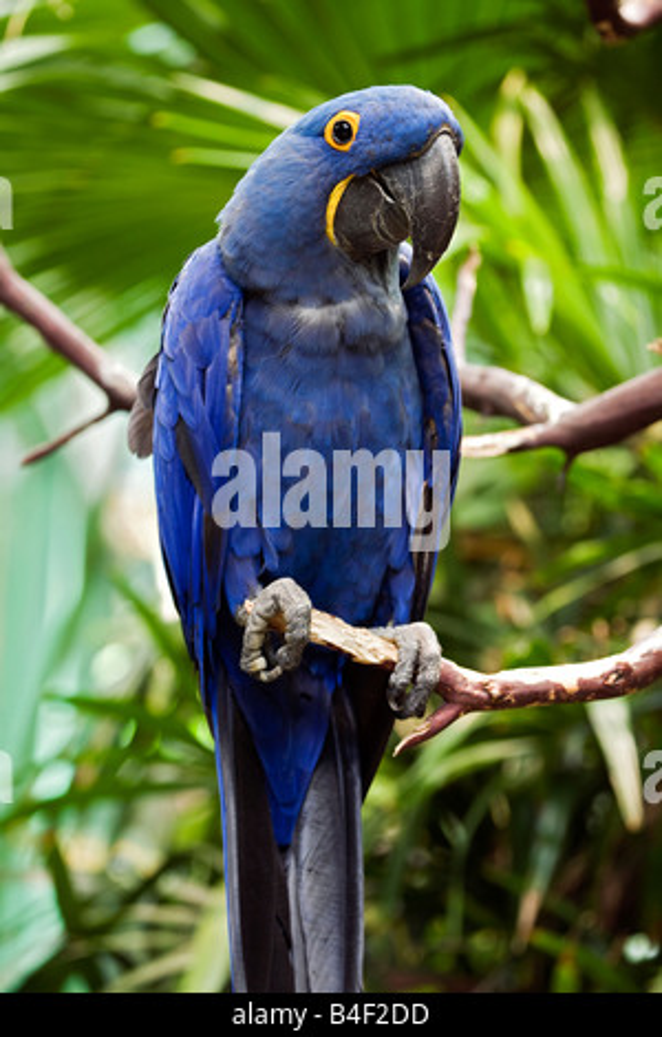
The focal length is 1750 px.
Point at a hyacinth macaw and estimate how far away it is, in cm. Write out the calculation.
Location: (316, 385)
Edge pixels: (276, 987), (336, 100)
Apparent span = sqrt((336 - 276)^2 + (987 - 100)^2) = 889 px
Actual span: about 63.0 cm
Depth = focal length * actual span / apparent span = 1750 * 63.0 / 889 = 124.0 cm
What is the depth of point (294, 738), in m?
1.26
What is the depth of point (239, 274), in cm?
124.8
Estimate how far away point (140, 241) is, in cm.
161.5
